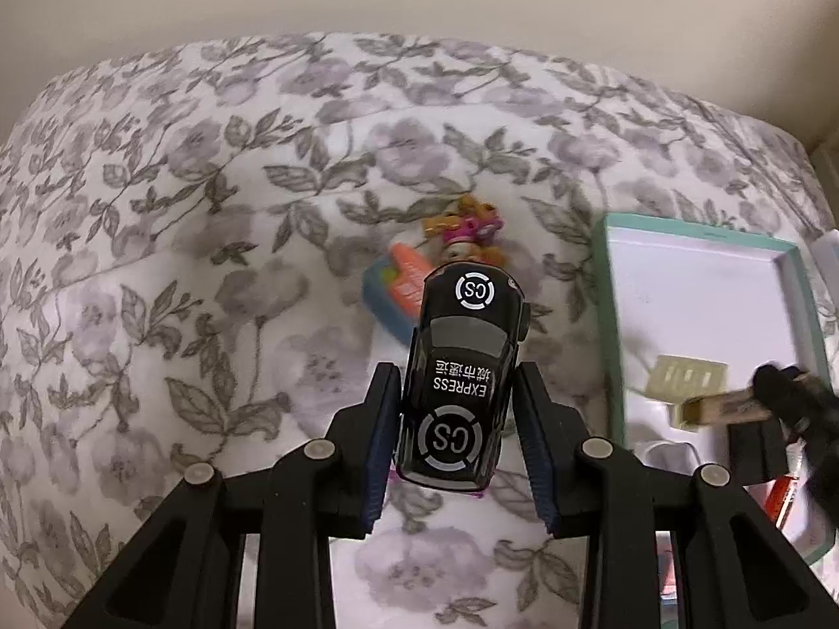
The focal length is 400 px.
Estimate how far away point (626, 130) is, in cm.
35.6
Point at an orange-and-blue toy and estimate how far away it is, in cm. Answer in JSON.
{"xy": [399, 290], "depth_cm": 21.3}
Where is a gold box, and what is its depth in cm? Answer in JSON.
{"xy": [726, 404], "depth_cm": 14.4}
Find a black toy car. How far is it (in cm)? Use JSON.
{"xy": [464, 378], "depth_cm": 10.4}
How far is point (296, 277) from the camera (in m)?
0.260
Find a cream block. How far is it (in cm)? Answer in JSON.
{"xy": [690, 378], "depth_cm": 20.5}
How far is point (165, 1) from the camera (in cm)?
34.1
